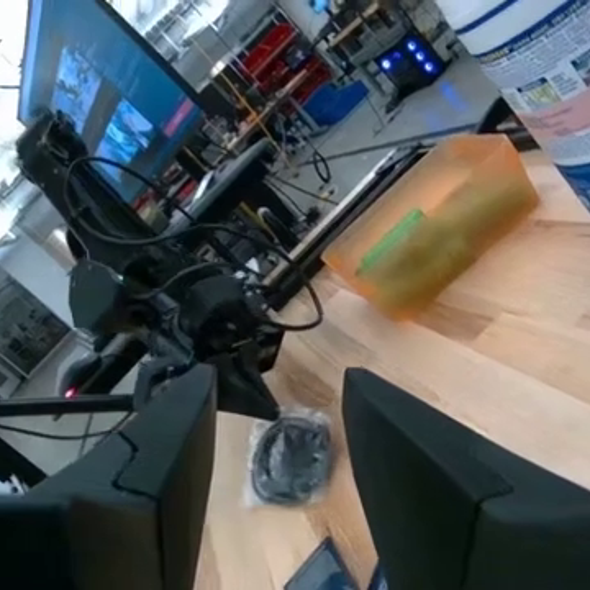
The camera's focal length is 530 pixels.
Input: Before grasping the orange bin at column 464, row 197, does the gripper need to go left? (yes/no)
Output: No.
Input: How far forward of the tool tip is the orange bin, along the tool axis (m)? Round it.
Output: Around 0.37 m.
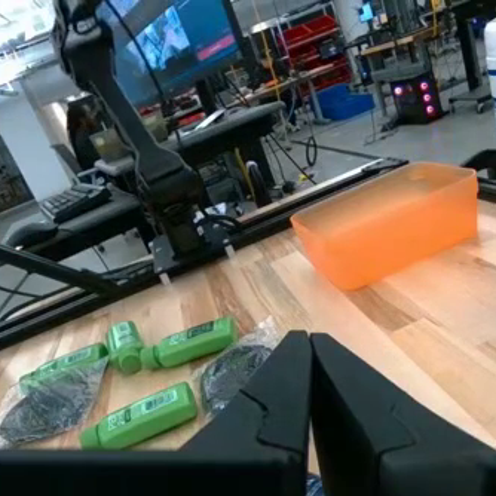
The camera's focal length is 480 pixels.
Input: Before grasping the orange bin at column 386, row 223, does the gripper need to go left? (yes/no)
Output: No.
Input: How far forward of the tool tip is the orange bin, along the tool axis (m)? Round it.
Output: Around 0.36 m.
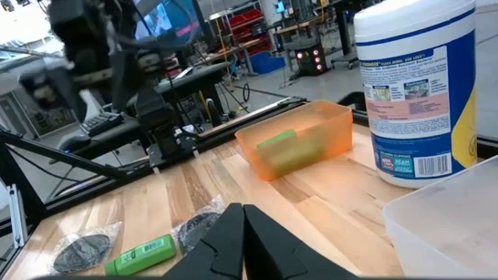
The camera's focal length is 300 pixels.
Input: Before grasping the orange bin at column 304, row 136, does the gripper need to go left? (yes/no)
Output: No.
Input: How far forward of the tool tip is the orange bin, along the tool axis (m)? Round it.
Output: Around 0.37 m.
